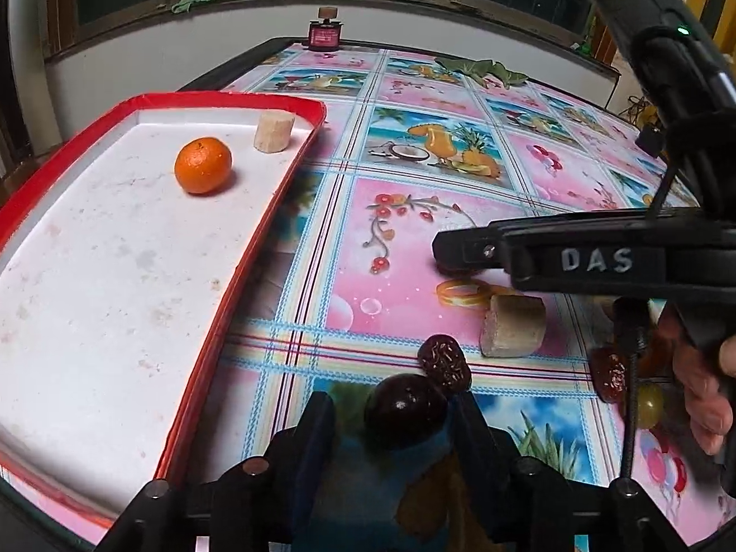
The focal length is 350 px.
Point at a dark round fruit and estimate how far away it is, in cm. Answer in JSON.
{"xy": [405, 412], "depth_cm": 11.1}
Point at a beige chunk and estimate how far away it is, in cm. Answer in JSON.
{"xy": [273, 132], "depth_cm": 21.2}
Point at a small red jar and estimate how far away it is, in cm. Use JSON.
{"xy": [324, 32], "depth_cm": 45.4}
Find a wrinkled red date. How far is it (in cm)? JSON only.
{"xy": [444, 361], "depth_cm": 13.3}
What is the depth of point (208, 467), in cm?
10.4
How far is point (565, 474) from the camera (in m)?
0.12
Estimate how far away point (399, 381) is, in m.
0.12
